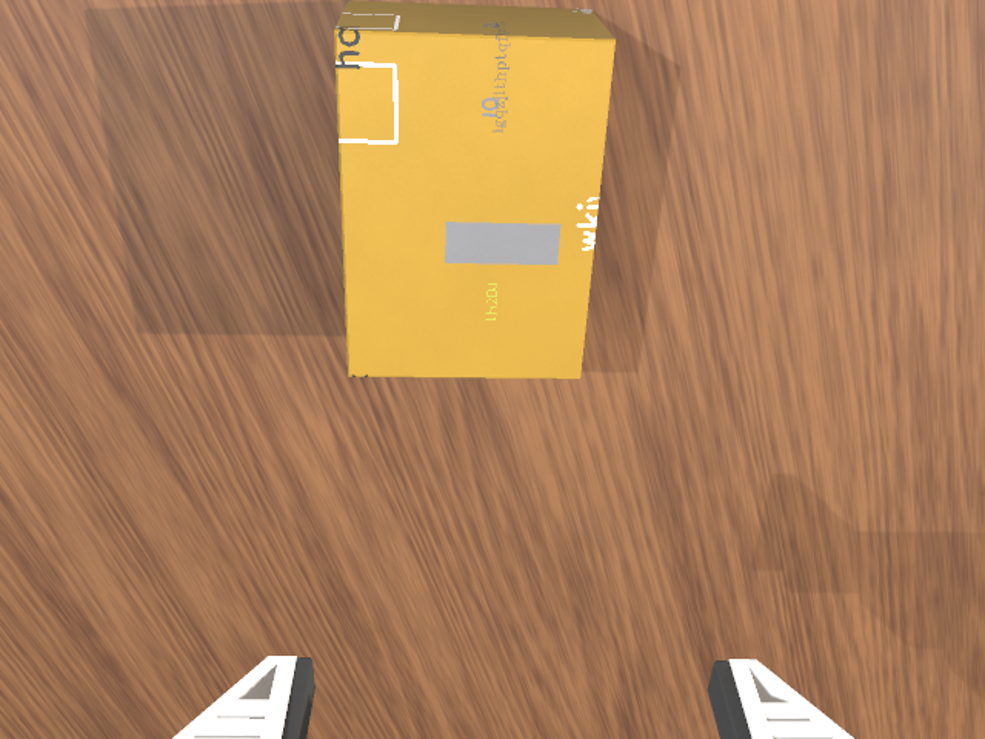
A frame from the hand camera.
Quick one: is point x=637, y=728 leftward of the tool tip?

nope

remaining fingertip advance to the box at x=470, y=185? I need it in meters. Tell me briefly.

Estimated 0.198 m.

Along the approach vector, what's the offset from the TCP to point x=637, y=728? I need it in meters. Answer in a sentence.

Point x=637, y=728 is 0.245 m ahead.

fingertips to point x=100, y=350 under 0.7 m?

yep

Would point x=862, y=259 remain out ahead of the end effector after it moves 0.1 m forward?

yep

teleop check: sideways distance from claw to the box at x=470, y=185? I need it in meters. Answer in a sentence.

That's 0.006 m left.

